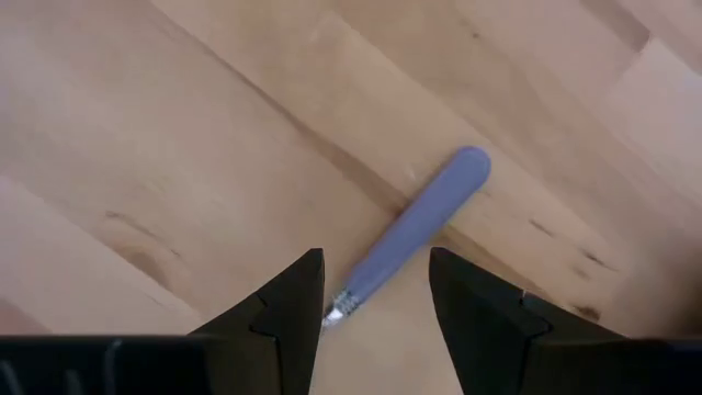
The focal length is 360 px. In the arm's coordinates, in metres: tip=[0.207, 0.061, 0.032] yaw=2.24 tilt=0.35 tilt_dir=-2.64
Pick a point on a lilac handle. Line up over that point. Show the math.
Lilac handle: at (422, 225)
Spot straight below the gripper: (363, 236)
Offset right in the image ~ 0.028 m
Offset up in the image ~ 0.006 m
Image right, in the arm's axes = (cos(yaw), sin(yaw)) = (cos(2.24), sin(2.24)) = (-0.620, 0.784)
Image up, in the arm's axes = (-sin(yaw), cos(yaw)) = (-0.784, -0.620)
Move = offset right * image right + offset up * image up = 0.028 * (-0.620, 0.784) + 0.006 * (-0.784, -0.620) = (-0.022, 0.018) m
New position = tip + move = (0.207, 0.061) + (-0.022, 0.018) = (0.185, 0.079) m
Distance to move = sqrt((-0.022)**2 + 0.018**2) = 0.028 m
Lined up before the move (within 0.02 m)? 0.028 >= 0.02, so no
